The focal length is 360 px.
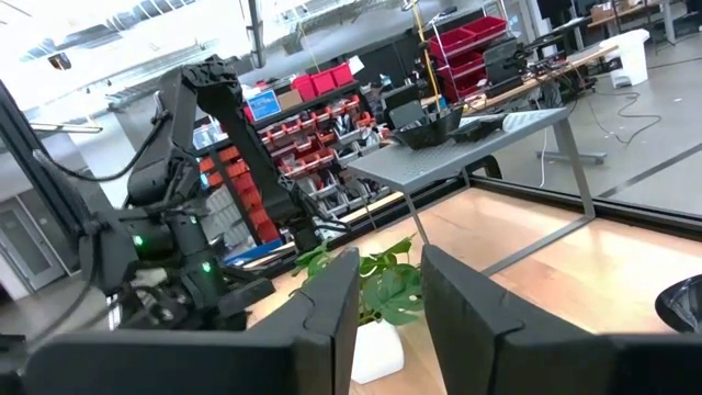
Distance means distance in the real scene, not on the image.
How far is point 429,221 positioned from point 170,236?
0.456 m

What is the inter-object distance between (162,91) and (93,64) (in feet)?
12.974

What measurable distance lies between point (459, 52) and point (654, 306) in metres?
4.519

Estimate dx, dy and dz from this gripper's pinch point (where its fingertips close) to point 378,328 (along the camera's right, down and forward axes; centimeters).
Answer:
(1.5, 10.5, 23.0)

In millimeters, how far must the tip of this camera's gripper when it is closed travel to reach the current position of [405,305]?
201

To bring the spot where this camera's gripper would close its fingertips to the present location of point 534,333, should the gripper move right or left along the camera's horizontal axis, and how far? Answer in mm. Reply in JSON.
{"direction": "right", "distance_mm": 19}

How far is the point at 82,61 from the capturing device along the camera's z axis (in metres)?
3.424

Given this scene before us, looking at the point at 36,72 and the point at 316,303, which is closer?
the point at 316,303

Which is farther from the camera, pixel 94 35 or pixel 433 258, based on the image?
pixel 94 35

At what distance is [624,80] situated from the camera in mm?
3708

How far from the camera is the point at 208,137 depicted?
260.1 cm

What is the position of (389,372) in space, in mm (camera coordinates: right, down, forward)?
(38, 173, 352)

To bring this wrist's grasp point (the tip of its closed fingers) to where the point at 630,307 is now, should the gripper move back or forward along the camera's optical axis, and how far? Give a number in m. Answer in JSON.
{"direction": "forward", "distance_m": 0.204}

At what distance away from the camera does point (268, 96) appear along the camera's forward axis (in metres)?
2.138

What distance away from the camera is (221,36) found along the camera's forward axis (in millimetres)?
3901

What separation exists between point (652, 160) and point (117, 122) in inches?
204.08

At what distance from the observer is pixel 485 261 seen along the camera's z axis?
1.560 feet

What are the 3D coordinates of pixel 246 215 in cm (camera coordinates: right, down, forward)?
(-78.8, 12.1, 264.2)

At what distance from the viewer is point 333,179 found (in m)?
2.315

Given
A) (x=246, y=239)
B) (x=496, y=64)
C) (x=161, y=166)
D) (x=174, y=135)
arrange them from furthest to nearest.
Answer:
(x=496, y=64) > (x=246, y=239) > (x=174, y=135) > (x=161, y=166)

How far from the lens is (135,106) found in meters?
4.232

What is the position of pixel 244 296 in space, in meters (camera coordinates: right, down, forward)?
(-0.111, 0.100, 0.364)

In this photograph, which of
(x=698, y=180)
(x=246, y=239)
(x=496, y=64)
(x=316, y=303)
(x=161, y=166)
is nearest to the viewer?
(x=316, y=303)

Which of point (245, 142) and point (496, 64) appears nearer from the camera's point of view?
point (245, 142)

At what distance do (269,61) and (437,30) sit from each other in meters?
2.148

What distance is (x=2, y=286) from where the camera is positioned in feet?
12.138

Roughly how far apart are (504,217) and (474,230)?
0.178 feet
